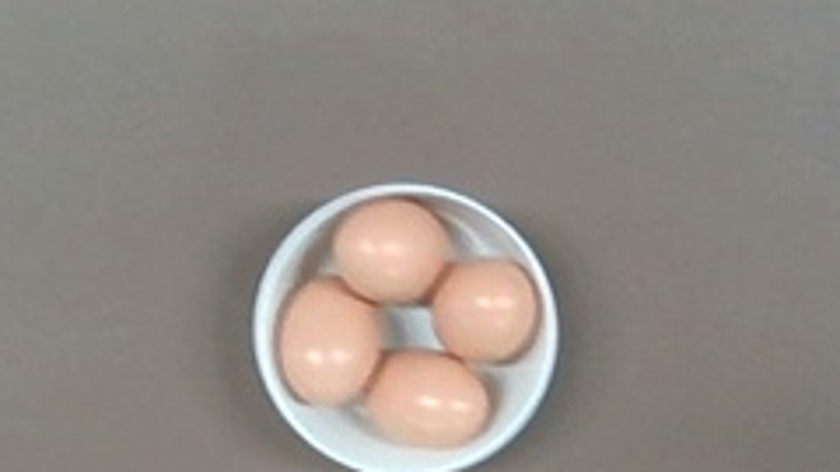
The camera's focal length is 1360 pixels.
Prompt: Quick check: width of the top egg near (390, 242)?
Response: Roughly 4.6 centimetres.

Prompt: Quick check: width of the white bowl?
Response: Roughly 12.2 centimetres.

